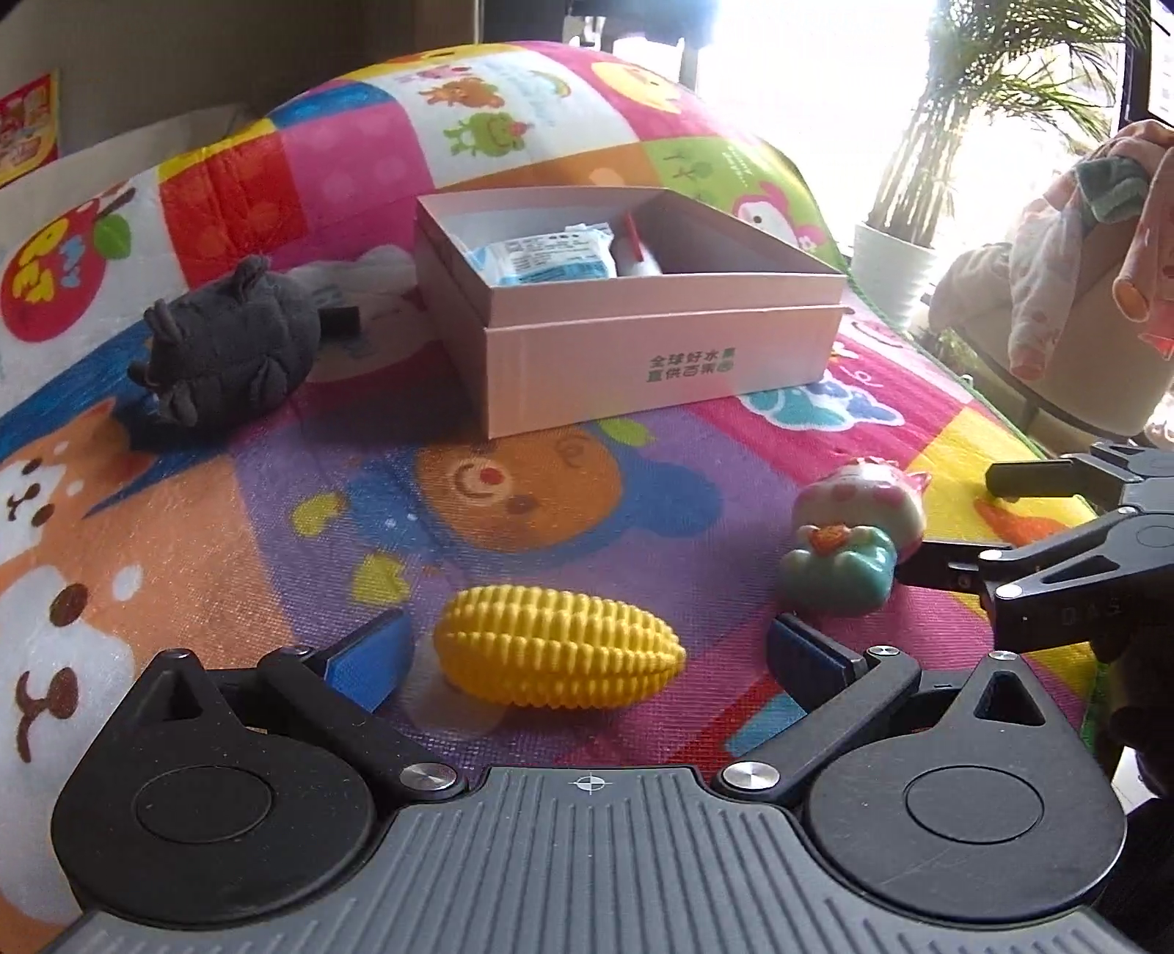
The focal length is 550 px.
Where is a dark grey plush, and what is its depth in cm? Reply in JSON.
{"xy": [221, 346], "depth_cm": 20.0}
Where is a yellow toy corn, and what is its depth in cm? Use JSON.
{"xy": [558, 655], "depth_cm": 12.1}
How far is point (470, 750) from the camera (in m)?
0.132
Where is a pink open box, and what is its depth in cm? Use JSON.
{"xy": [646, 353], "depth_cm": 23.9}
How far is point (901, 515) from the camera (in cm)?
16.1
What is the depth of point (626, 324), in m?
0.225
